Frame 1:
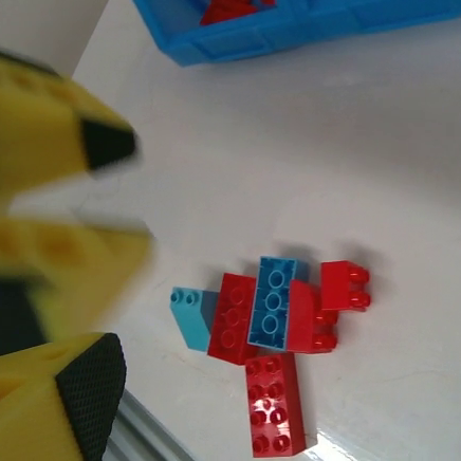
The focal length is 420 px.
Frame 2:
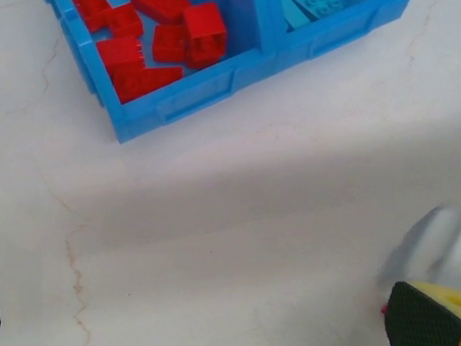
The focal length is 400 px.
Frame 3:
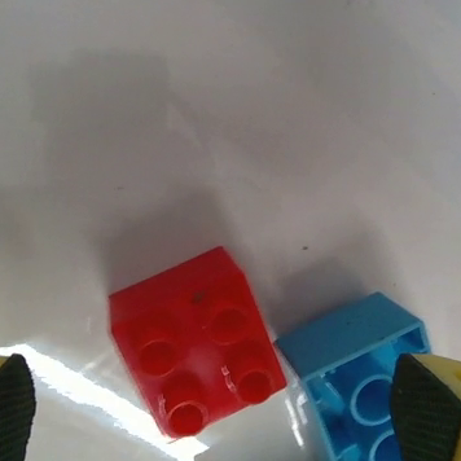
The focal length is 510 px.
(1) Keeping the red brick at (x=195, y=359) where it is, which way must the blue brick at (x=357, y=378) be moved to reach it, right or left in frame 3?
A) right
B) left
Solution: B
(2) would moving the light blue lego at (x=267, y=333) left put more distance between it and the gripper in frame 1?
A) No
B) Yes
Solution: B
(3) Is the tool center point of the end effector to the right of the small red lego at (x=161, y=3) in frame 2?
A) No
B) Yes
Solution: B
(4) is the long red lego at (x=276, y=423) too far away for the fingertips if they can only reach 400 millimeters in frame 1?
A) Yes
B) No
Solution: B
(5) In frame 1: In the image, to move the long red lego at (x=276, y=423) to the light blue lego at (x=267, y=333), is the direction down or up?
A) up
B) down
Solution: A
